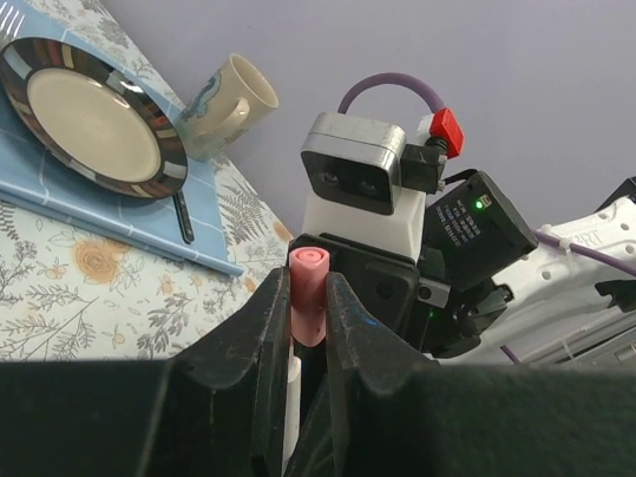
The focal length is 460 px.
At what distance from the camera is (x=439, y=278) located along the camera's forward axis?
0.264m

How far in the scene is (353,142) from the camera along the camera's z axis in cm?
19.3

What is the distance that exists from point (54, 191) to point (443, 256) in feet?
1.142

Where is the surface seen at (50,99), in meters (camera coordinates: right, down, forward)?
(-0.281, -0.145, 0.473)

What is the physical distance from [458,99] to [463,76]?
0.034 metres

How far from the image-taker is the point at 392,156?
0.618 ft

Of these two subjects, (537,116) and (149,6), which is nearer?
(537,116)

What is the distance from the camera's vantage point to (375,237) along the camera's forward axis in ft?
0.724

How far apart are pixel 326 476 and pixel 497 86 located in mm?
637

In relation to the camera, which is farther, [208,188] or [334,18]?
[334,18]

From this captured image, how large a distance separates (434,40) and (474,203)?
50.1cm

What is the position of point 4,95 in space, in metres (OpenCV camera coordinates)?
(-0.301, -0.137, 0.431)

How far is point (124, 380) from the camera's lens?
0.033m

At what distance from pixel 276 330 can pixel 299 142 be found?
2.292 feet

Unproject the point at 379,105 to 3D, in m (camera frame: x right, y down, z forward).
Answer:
(0.097, -0.210, 0.726)

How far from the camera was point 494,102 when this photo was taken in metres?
0.683

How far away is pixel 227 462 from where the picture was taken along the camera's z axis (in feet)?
0.188

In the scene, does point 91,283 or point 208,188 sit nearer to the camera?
point 91,283

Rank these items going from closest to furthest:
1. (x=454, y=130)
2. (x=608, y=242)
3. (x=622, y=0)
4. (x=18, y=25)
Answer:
(x=454, y=130) < (x=608, y=242) < (x=18, y=25) < (x=622, y=0)

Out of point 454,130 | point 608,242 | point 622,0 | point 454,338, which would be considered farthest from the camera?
point 622,0

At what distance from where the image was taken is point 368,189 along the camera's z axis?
202 mm

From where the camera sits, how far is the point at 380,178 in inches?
7.58

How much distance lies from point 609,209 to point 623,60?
35.0 cm
